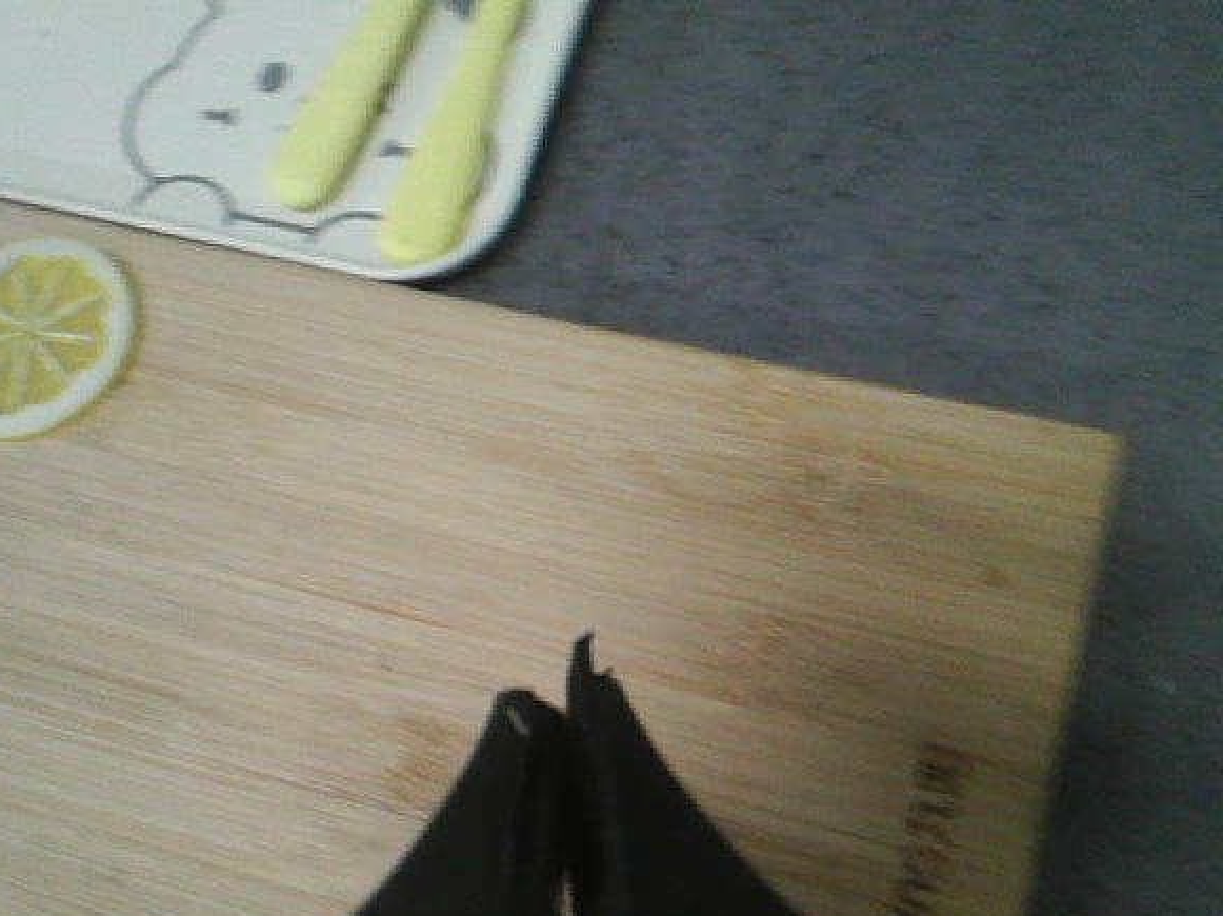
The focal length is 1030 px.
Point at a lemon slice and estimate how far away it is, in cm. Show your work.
Pixel: (32, 327)
Edge pixels: (28, 241), (28, 434)
Span in the image = 434 - 241 = 193 px
Physical span ≈ 5.5 cm
Distance = focal length × physical span / span in the image = 1030 × 5.5 / 193 = 29.4 cm
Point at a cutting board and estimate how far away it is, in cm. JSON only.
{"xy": [201, 632], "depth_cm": 26.0}
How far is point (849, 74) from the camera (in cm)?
30.1
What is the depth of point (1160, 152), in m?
0.287
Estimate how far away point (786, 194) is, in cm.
29.2
